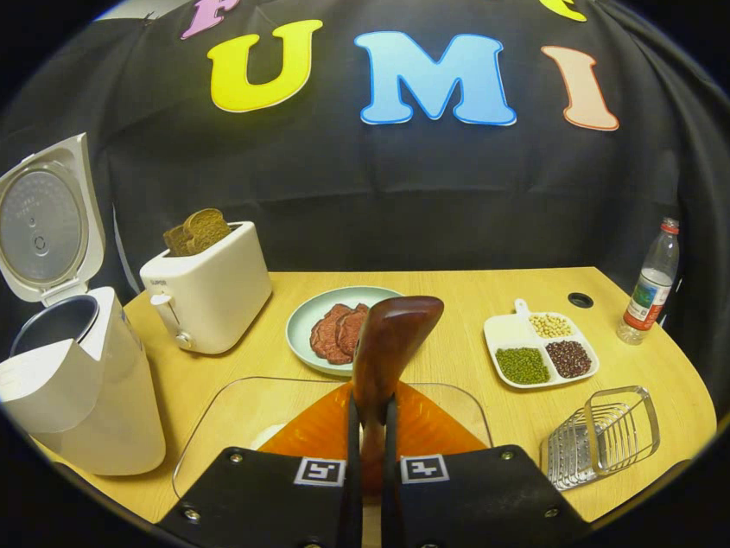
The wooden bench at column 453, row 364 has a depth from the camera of 0.329 m.
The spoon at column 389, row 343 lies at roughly 0.094 m from the camera.
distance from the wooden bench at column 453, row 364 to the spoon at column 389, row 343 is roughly 0.278 m
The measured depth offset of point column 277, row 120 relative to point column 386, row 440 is 0.416 m.
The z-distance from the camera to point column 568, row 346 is 0.299 m.
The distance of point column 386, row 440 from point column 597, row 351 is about 0.387 m.
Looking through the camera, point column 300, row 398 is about 0.295 m away.
